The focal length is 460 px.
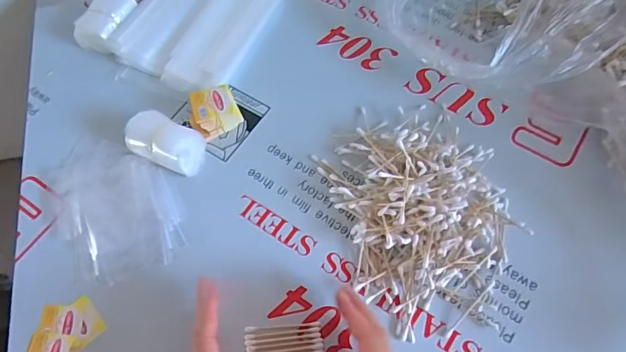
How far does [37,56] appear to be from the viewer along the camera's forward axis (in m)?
0.568

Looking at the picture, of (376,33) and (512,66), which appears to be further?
(376,33)

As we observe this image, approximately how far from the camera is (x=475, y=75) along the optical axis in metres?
0.503

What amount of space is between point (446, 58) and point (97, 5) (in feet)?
1.419

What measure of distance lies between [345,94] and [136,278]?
0.317 meters

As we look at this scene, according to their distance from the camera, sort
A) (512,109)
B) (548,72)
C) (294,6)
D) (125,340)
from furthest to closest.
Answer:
1. (294,6)
2. (512,109)
3. (548,72)
4. (125,340)

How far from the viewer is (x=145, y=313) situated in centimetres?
43.8

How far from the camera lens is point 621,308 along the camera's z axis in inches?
18.28

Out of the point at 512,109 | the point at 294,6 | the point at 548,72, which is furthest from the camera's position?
the point at 294,6

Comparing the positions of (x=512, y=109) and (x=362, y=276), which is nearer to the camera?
(x=362, y=276)

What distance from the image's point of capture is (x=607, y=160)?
514mm

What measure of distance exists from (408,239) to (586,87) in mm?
262

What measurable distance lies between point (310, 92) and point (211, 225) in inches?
8.00

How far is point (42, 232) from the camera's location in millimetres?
469

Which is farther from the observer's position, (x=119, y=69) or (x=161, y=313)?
(x=119, y=69)

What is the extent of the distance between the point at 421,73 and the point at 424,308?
282 millimetres

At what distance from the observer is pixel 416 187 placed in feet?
1.463

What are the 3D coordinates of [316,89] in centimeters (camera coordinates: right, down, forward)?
(0.3, -10.6, 55.9)

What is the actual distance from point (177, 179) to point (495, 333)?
13.99 inches

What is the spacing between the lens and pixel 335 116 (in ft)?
1.774

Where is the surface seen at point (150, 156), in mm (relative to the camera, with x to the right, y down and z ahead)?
(-179, -22, 489)

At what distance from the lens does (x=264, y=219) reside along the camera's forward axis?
48.4 centimetres

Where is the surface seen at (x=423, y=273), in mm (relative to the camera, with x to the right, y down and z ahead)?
(104, 93, 441)
